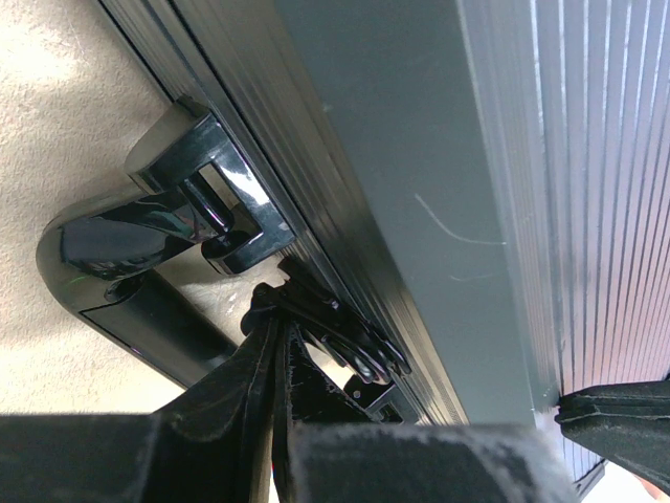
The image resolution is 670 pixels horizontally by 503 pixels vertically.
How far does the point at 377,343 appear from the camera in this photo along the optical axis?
0.390ft

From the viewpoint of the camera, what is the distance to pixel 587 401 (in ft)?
0.39

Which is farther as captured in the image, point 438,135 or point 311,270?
point 311,270

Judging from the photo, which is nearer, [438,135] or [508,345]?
[438,135]

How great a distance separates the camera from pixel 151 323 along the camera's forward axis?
0.405 ft

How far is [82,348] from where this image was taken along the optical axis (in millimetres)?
137

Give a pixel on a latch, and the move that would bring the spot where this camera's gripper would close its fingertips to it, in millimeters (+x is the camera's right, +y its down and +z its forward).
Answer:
(343,335), offset (21, -2, -24)

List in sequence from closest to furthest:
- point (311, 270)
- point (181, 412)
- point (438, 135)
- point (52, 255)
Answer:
point (438, 135), point (181, 412), point (52, 255), point (311, 270)

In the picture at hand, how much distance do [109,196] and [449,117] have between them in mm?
77

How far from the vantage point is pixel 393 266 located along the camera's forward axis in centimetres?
6.9

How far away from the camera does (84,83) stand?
108mm

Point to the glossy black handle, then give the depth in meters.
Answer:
(113, 246), 0.100 meters

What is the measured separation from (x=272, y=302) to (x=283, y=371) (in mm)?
44

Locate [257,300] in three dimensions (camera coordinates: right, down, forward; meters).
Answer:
(-0.025, 0.016, 0.144)

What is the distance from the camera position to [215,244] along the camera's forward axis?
0.10m

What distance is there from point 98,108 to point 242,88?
0.07 metres

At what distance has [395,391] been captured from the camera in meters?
0.17

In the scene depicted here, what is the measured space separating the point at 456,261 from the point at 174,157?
53 millimetres

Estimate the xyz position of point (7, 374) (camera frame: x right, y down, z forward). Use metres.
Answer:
(-0.097, 0.037, 0.126)
